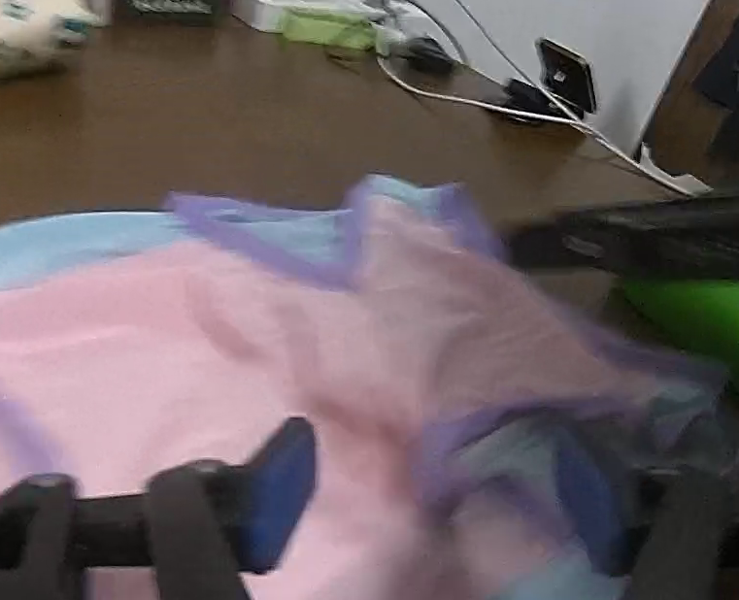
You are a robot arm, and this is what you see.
Q: Find the depth of pixel (x=440, y=245). Report lengths in centimetres. No need to be exact. Say it as you would aloud.
A: thirty-seven centimetres
Q: How far away does pixel (x=318, y=120) sit from the point where this was shot? Report lengths in centimetres. No need to be exact. Say it as you would aloud.
A: fifty centimetres
Q: Which of pixel (x=382, y=437) and pixel (x=383, y=243) is at the front, depth-wise?
A: pixel (x=382, y=437)
Q: How far is pixel (x=233, y=150) from where the picture was taken? Report lengths in centimetres. No need to be exact. Say it as you would aloud.
A: forty-two centimetres
